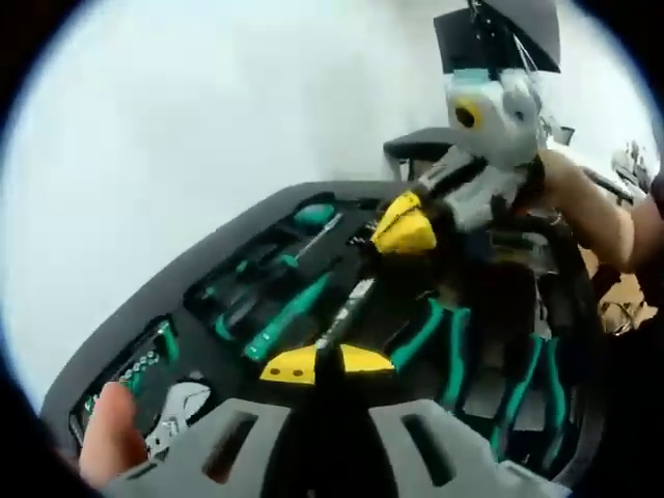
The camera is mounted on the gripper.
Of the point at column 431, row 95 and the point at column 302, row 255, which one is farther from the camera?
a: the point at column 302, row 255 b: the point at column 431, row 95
b
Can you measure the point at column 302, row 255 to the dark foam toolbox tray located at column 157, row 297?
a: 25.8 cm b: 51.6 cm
a
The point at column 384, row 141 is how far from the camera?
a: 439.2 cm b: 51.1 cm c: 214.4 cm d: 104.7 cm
d
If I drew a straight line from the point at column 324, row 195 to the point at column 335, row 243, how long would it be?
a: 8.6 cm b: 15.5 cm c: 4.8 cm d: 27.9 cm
b
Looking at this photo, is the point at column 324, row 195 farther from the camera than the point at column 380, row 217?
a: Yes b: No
a
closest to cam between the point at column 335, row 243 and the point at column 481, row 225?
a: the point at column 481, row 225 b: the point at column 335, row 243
a
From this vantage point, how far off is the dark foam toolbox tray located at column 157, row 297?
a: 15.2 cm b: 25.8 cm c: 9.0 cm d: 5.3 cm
b
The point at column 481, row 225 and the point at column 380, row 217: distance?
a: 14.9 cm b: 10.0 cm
a
